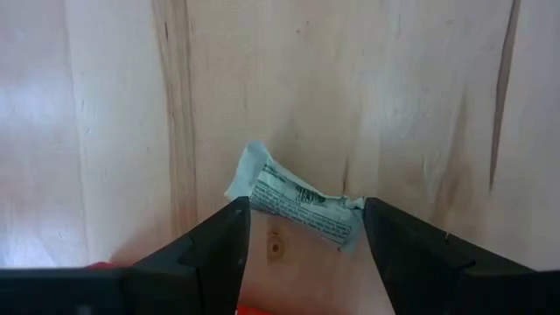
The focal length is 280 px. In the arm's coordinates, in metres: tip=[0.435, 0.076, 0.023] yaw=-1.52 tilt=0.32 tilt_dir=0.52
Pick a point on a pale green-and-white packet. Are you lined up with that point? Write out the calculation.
Pale green-and-white packet: pixel (283, 196)
Where the gripper would land: (308, 209)
Error right in the picture ≈ -0.010 m
Error up in the picture ≈ 0.006 m
Picture right, in the arm's axes = (cos(yaw), sin(yaw)) = (cos(-1.52), sin(-1.52)) = (0.051, -0.999)
Picture up, in the arm's axes = (-sin(yaw), cos(yaw)) = (0.999, 0.051)
Move = error right × picture right + error up × picture up = -0.010 × (0.051, -0.999) + 0.006 × (0.999, 0.051) = (0.005, 0.010) m
Goal = tip + move = (0.435, 0.076) + (0.005, 0.010) = (0.440, 0.086) m
Length of the move = √(0.005² + 0.010²) = 0.011 m
Lined up (within 0.02 m)? 0.011 < 0.02, so yes
